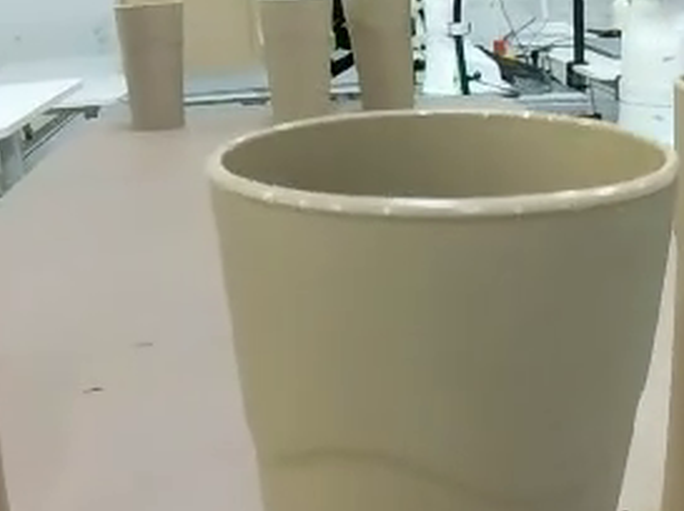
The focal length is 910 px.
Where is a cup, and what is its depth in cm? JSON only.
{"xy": [442, 276], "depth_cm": 13.3}
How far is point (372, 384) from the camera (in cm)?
14.5
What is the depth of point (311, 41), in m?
1.02
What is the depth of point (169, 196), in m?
0.79
